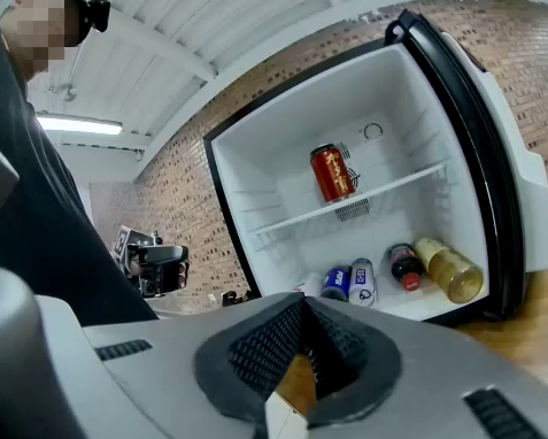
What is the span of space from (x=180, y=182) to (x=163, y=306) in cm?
258.5

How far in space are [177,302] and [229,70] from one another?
3403 millimetres

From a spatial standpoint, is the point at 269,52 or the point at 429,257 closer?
the point at 429,257

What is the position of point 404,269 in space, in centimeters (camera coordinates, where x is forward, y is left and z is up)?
(27.2, -25.0, -10.3)

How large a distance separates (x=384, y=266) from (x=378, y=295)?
113mm

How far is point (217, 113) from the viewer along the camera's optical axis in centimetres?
167.1

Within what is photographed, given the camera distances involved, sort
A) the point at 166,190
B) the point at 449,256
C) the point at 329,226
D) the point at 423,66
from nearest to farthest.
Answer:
the point at 423,66 < the point at 449,256 < the point at 329,226 < the point at 166,190

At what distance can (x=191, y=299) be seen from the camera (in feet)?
7.960

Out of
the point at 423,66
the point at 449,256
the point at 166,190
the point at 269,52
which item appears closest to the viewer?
the point at 423,66

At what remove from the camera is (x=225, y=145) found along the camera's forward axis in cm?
35.1

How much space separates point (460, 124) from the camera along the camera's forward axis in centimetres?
12.9

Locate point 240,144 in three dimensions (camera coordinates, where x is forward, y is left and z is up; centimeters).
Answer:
(37.1, 7.8, 16.6)

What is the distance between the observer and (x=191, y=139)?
1906 mm

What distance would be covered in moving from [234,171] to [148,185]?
293.6 centimetres

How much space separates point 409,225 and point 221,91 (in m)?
2.121

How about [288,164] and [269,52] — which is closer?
[288,164]

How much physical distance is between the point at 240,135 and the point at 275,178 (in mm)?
190

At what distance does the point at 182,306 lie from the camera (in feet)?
8.690

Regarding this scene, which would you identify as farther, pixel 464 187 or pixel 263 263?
pixel 263 263

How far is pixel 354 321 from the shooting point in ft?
0.232

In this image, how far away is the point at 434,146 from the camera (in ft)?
0.647

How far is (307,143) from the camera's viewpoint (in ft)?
1.479

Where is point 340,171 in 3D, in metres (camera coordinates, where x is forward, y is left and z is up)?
(0.323, -0.133, 0.097)
